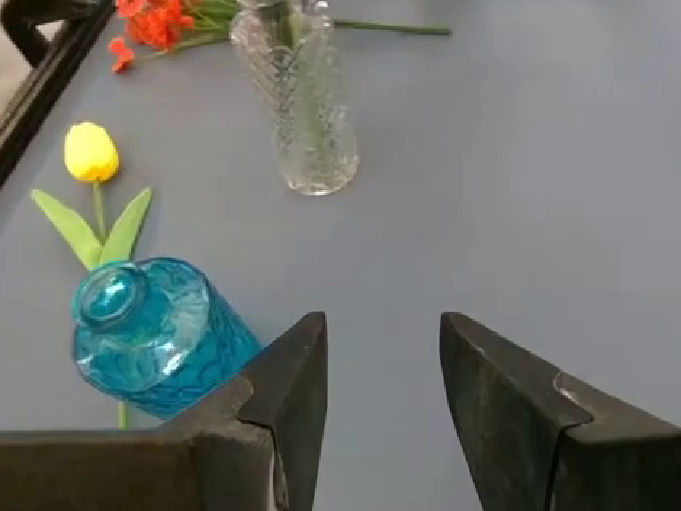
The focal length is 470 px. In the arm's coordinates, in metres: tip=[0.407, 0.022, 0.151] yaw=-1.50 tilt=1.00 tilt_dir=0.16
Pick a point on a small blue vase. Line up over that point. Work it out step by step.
Small blue vase: pixel (147, 337)
Spot straight below the gripper: (407, 476)
Gap right in the picture ≈ -0.096 m
Gap up in the picture ≈ 0.035 m
Picture right, in the arm's axes = (cos(yaw), sin(yaw)) = (cos(-1.50), sin(-1.50)) = (0.071, -0.997)
Picture up, in the arm's axes = (-sin(yaw), cos(yaw)) = (0.997, 0.071)
Move = gap right · picture right + gap up · picture up = -0.096 · (0.071, -0.997) + 0.035 · (0.997, 0.071) = (0.028, 0.098) m
Target = tip + move = (0.407, 0.022) + (0.028, 0.098) = (0.435, 0.120) m
Length of the move = √(0.028² + 0.098²) = 0.102 m
Already lined up (within 0.02 m)? 0.102 ≥ 0.02, so no
